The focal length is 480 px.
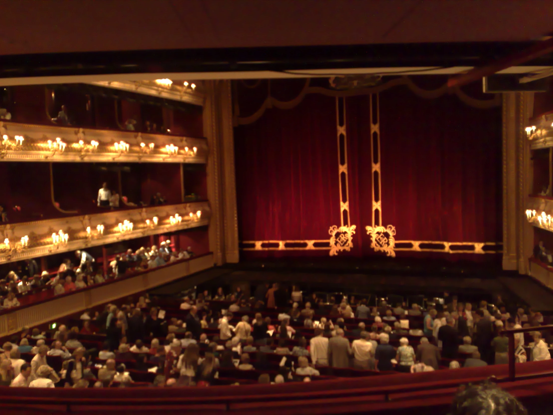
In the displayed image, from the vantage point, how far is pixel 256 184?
17172 mm

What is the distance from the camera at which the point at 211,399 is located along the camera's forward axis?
2250 millimetres

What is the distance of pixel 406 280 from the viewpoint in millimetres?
13164

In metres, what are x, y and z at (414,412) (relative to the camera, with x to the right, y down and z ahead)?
(0.63, 0.93, 2.18)

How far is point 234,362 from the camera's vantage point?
6629 mm

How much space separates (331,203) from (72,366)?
11675 mm

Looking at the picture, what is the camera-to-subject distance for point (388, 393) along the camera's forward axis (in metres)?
2.23

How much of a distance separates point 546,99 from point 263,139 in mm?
8753

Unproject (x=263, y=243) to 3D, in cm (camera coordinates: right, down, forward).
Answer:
(-48, 129, 1712)

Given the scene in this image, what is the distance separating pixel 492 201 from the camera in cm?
1484

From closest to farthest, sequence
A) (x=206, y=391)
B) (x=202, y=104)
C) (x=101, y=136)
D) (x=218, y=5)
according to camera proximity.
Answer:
(x=218, y=5) → (x=206, y=391) → (x=101, y=136) → (x=202, y=104)

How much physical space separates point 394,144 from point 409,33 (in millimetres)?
14182

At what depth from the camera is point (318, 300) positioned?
12266 millimetres

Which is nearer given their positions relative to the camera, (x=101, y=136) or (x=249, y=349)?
(x=249, y=349)

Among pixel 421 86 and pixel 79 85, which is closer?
pixel 79 85

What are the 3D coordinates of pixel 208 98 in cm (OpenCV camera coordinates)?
(-234, -374, 1645)

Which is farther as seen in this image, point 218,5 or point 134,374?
point 134,374

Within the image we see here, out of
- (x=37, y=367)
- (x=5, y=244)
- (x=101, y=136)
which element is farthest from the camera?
(x=101, y=136)

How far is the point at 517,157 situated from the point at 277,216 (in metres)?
7.84

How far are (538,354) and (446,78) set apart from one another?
11.3 metres

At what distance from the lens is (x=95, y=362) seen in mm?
7086

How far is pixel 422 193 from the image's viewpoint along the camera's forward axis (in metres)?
15.7

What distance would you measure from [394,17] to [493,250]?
1431 cm
